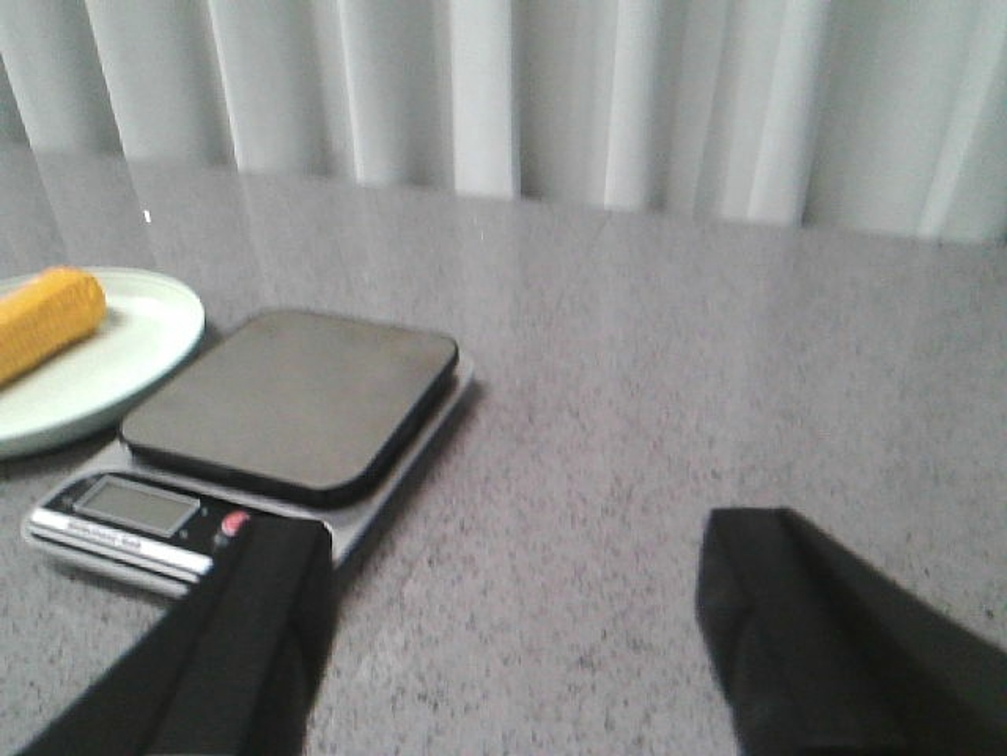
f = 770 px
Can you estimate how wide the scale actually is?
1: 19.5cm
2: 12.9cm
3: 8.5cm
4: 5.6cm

1

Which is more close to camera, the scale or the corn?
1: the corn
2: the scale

2

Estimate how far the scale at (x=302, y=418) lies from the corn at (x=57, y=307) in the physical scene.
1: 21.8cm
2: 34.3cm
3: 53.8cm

1

